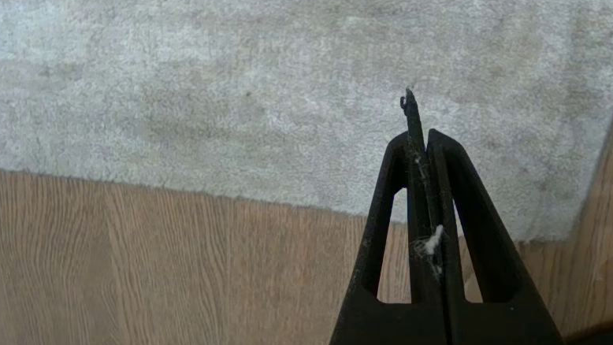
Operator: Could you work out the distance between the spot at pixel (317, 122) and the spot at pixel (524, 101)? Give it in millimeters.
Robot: About 188 millimeters
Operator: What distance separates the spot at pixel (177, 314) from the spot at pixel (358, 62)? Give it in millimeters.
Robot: About 362 millimeters
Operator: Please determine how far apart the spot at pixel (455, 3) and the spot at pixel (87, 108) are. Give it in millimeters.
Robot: About 354 millimeters
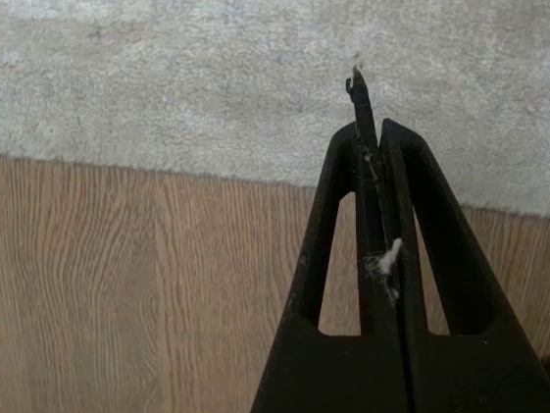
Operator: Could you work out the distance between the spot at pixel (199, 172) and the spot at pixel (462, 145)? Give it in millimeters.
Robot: About 205 millimeters
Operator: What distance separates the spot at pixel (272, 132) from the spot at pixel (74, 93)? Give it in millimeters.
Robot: About 153 millimeters
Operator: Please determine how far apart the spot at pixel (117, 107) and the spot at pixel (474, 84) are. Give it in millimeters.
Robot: About 268 millimeters
